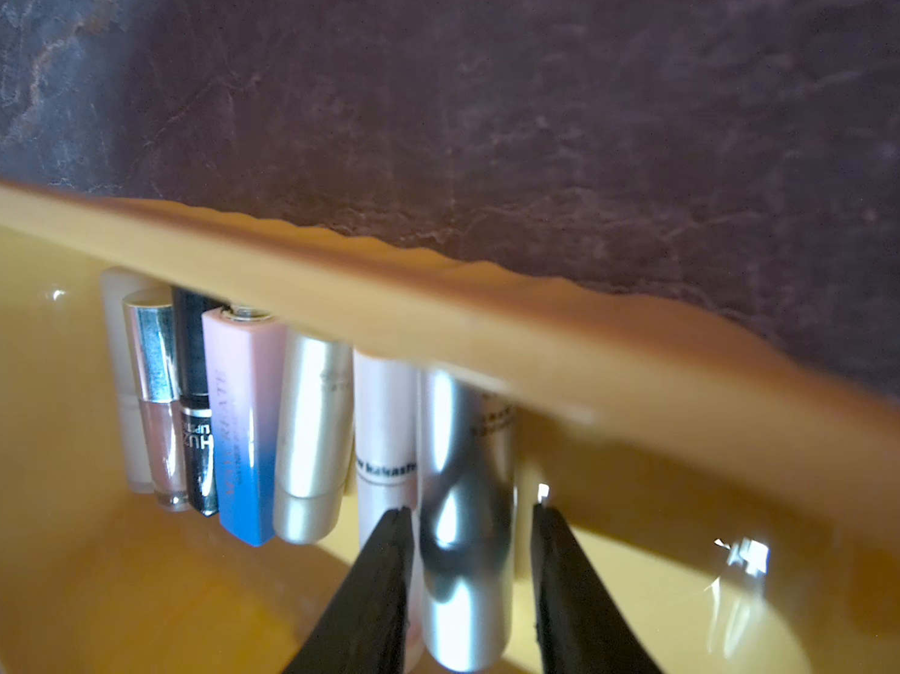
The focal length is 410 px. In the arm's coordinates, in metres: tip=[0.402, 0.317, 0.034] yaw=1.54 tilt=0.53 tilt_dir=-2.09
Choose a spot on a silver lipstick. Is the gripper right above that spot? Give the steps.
Silver lipstick: at (463, 602)
Going straight down, the gripper lands at: (468, 535)
Gap right in the image ~ 0.002 m
Gap up in the image ~ -0.010 m
Image right, in the arm's axes = (cos(yaw), sin(yaw)) = (cos(1.54), sin(1.54)) = (0.031, 1.000)
Image up, in the arm's axes = (-sin(yaw), cos(yaw)) = (-1.000, 0.031)
Move = gap right * image right + gap up * image up = 0.002 * (0.031, 1.000) + (-0.010) * (-1.000, 0.031) = (0.010, 0.002) m
Goal = tip + move = (0.402, 0.317) + (0.010, 0.002) = (0.412, 0.319) m
Distance to move = sqrt(0.010**2 + 0.002**2) = 0.010 m
Lined up (within 0.02 m)? 0.010 < 0.02, so yes
